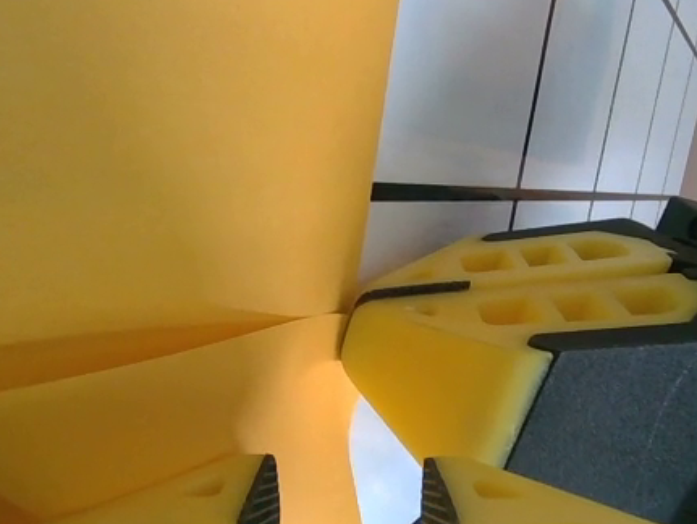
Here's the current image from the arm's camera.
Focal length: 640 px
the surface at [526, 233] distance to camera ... 146 mm
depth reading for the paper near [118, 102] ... 77 mm
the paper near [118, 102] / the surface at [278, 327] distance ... 49 mm
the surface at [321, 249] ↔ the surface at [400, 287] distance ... 18 mm
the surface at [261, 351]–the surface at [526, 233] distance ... 71 mm
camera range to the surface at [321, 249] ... 118 mm
